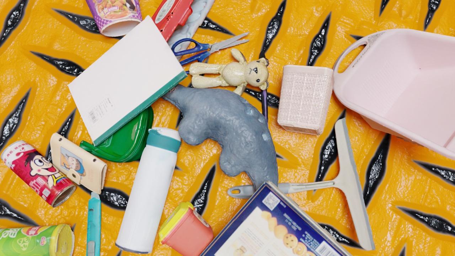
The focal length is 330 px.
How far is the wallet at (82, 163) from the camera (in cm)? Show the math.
Edge pixels: (50, 147), (104, 180)
Physical span across the line of sight: about 11.8 cm
Span in the image = sqrt((104 - 50)^2 + (180 - 147)^2) = 63 px
Depth = focal length * physical span / span in the image = 330 * 11.8 / 63 = 61.8 cm
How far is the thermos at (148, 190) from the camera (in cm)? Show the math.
Edge pixels: (167, 128), (132, 252)
Physical span across the line of sight: about 23.8 cm
Span in the image = sqrt((167 - 132)^2 + (252 - 128)^2) = 129 px
Depth = focal length * physical span / span in the image = 330 * 23.8 / 129 = 60.9 cm
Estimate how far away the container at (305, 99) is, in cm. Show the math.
Edge pixels: (309, 66), (301, 132)
Physical span across the line of sight: about 12.7 cm
Span in the image = sqrt((309 - 301)^2 + (132 - 66)^2) = 66 px
Depth = focal length * physical span / span in the image = 330 * 12.7 / 66 = 63.5 cm
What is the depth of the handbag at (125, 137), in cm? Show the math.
Edge pixels: (79, 146), (152, 109)
Physical span across the line of sight: about 15.3 cm
Span in the image = sqrt((152 - 79)^2 + (146 - 109)^2) = 82 px
Depth = focal length * physical span / span in the image = 330 * 15.3 / 82 = 61.6 cm
